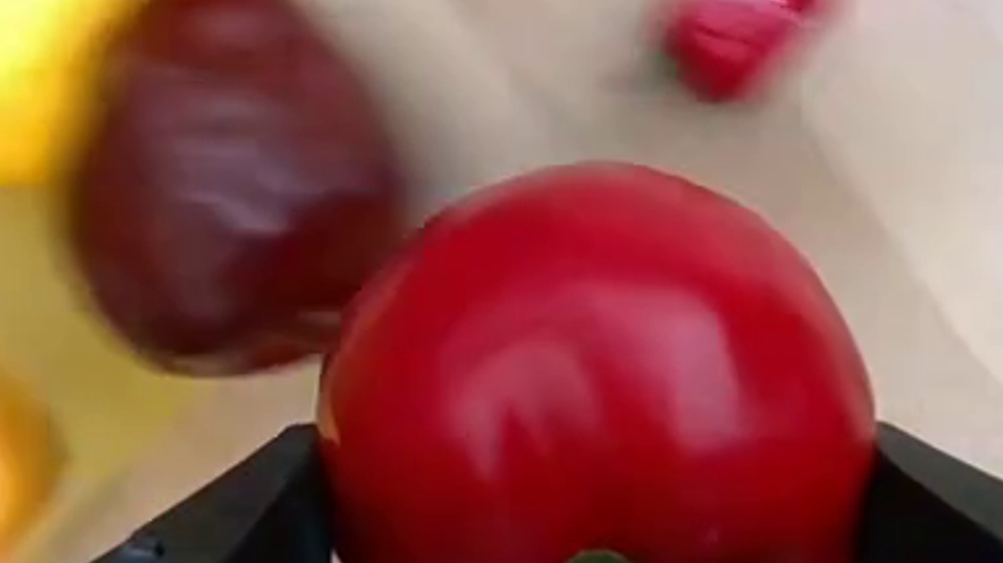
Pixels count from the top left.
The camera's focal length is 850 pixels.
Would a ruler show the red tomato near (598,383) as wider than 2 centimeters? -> yes
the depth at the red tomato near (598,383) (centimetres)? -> Close to 8.4 centimeters.
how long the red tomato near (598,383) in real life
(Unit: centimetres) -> 6.1 centimeters or so.
